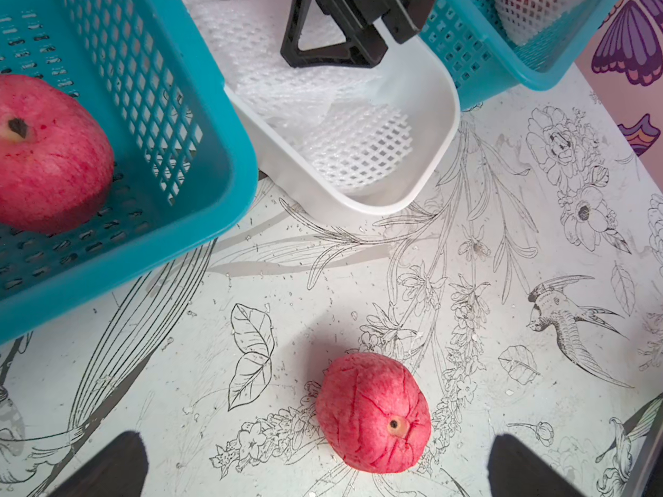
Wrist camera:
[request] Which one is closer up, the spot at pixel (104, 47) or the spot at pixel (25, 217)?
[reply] The spot at pixel (25, 217).
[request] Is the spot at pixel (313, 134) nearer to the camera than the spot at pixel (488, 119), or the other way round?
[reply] The spot at pixel (313, 134).
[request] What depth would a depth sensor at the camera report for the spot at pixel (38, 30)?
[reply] 9.5 in.
